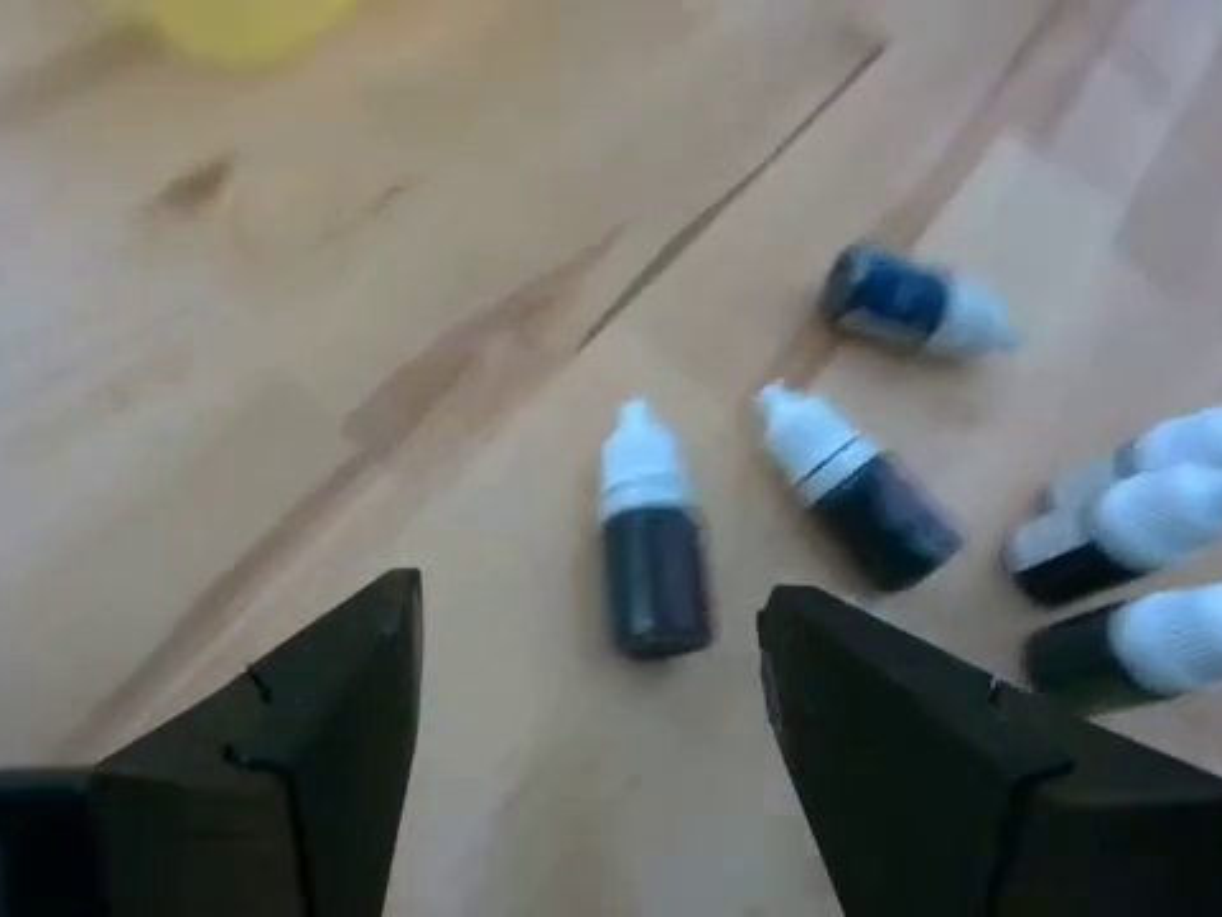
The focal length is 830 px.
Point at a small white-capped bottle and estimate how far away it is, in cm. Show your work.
Pixel: (1144, 650)
Edge pixels: (1162, 592), (1184, 694)
Size in pixels = sqrt((1184 - 1162)^2 + (694 - 592)^2) = 104 px
Actual size ≈ 1.8 cm
Depth = focal length * actual size / size in pixels = 830 * 1.8 / 104 = 14.4 cm
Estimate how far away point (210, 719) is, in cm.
6.5
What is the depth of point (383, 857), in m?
0.087
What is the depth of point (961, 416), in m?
0.196
